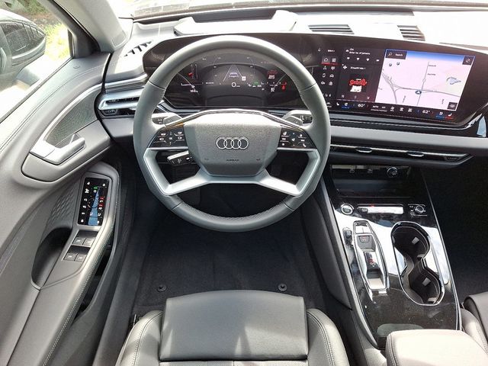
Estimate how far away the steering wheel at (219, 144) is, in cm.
68.1
